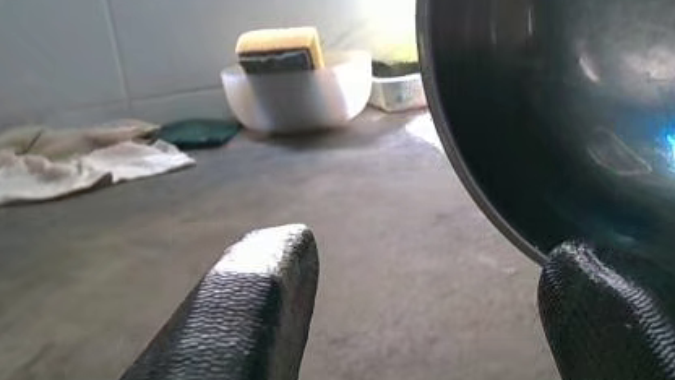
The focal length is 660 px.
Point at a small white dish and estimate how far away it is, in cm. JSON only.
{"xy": [294, 95], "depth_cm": 57.3}
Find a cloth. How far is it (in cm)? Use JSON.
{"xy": [25, 163], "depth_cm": 55.6}
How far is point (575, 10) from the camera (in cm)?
19.0
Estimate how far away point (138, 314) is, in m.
0.299
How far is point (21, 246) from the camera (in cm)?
39.8
